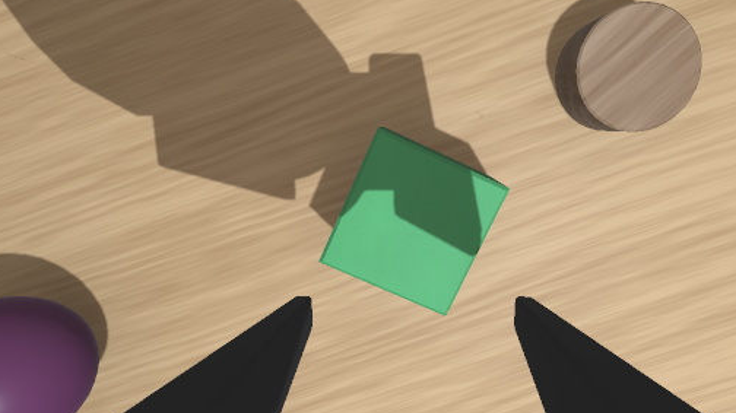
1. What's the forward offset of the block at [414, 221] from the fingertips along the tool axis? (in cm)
The block at [414, 221] is 3.5 cm ahead.
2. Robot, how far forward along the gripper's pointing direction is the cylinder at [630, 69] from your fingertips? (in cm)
Roughly 5.7 cm.
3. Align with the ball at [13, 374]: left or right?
Left, as far as I can tell.
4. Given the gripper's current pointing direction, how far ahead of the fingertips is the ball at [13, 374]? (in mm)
About 24 mm, forward only.
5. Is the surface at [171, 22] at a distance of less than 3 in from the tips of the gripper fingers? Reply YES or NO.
NO.
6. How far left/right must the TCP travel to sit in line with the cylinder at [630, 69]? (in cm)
Looks like 8.7 cm to the right.
